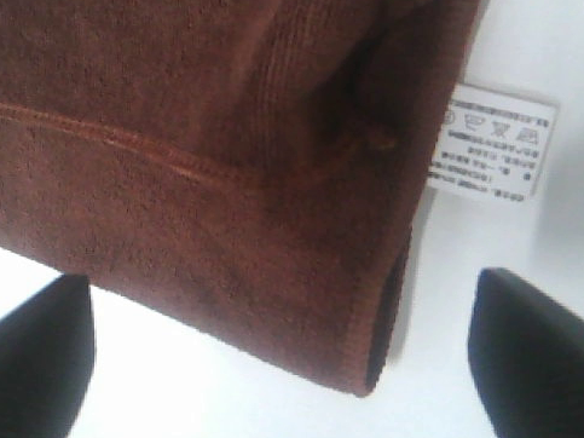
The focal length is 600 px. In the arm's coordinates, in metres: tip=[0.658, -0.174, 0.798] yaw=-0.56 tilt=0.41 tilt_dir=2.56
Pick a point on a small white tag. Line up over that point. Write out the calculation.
Small white tag: pixel (498, 144)
Spot straight below the gripper: (329, 245)
Offset right in the picture ≈ 0.035 m
Offset up in the picture ≈ 0.025 m
Picture right, in the arm's axes = (cos(yaw), sin(yaw)) = (cos(-0.56), sin(-0.56)) = (0.847, -0.531)
Picture up, in the arm's axes = (-sin(yaw), cos(yaw)) = (0.531, 0.847)
Move = offset right · picture right + offset up · picture up = 0.035 · (0.847, -0.531) + 0.025 · (0.531, 0.847) = (0.043, 0.003) m
Goal = tip + move = (0.658, -0.174) + (0.043, 0.003) = (0.701, -0.171) m
Distance to move = √(0.043² + 0.003²) = 0.043 m
Lined up already (within 0.02 m)? 0.043 ≥ 0.02, so no
